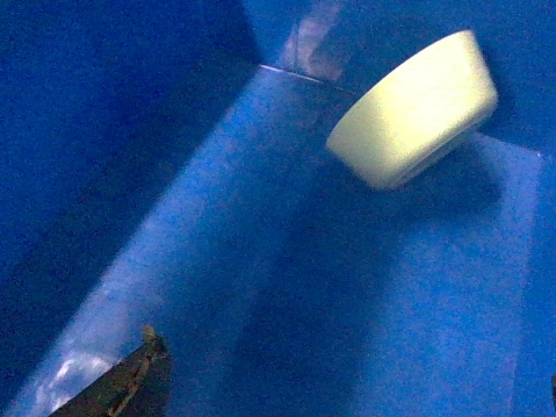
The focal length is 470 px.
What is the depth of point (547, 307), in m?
0.264
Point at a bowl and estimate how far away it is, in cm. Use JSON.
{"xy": [416, 108], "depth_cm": 27.4}
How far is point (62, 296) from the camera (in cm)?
27.4
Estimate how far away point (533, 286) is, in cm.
29.1
